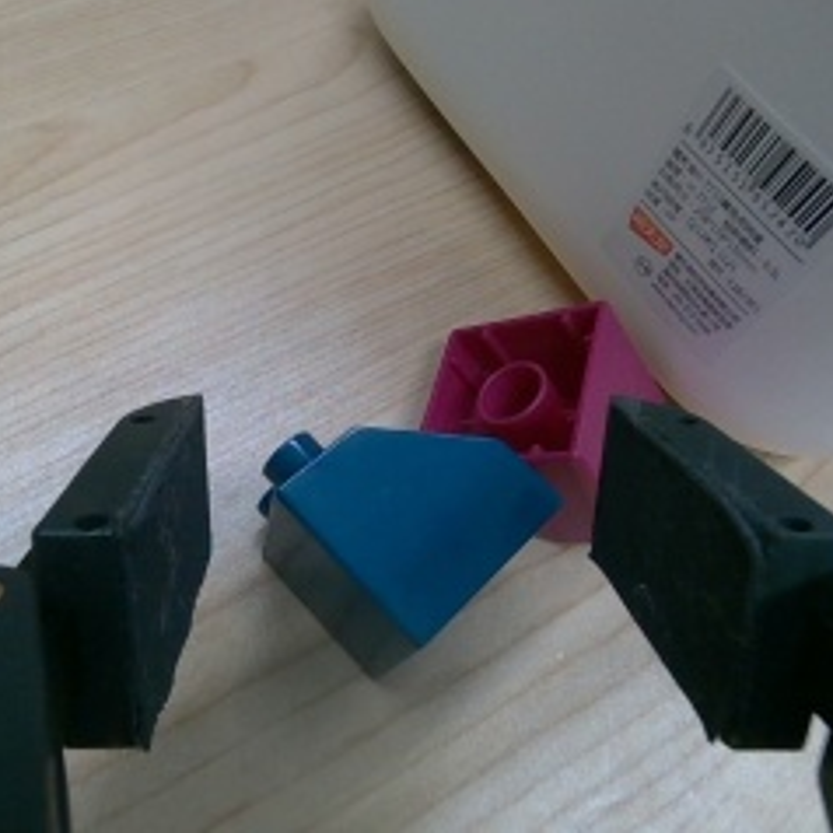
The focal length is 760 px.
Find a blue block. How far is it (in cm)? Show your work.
Pixel: (404, 509)
Opposite edges: (328, 449), (471, 592)
Size in the image = √((471 - 328)² + (592 - 449)²) = 202 px
Physical size ≈ 2.8 cm
Distance = focal length × physical size / size in the image = 760 × 2.8 / 202 = 10.5 cm
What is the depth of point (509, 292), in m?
0.165
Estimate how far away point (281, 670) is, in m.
0.124
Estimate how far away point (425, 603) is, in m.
0.101
